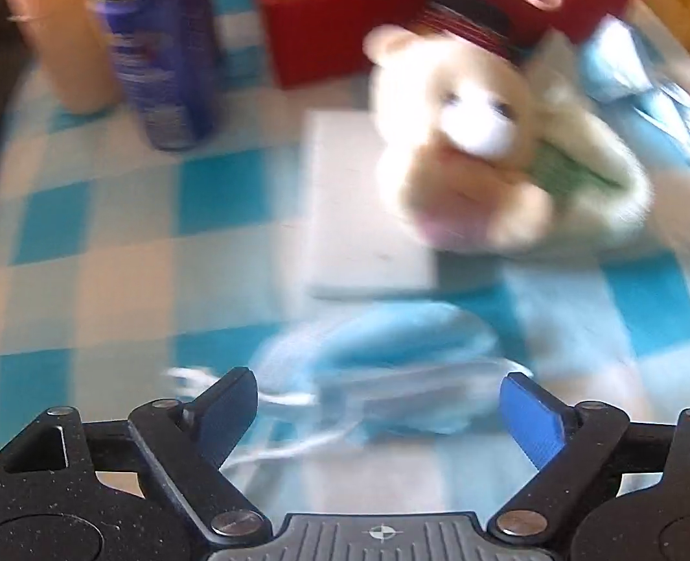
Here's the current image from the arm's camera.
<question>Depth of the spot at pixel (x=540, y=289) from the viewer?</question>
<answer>223 mm or so.</answer>
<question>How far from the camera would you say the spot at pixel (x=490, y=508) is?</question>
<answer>It's about 176 mm away.</answer>
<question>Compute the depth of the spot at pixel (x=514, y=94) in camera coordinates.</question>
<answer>Maybe 193 mm.</answer>
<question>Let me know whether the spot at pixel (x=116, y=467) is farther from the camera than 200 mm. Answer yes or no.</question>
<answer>no</answer>
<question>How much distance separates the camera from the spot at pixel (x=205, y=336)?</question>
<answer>The camera is 214 mm from the spot at pixel (x=205, y=336).</answer>
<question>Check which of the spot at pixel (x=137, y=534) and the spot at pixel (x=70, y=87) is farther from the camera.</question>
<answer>It would be the spot at pixel (x=70, y=87).</answer>
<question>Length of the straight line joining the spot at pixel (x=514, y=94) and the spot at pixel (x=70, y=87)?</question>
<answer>Looks like 268 mm.</answer>
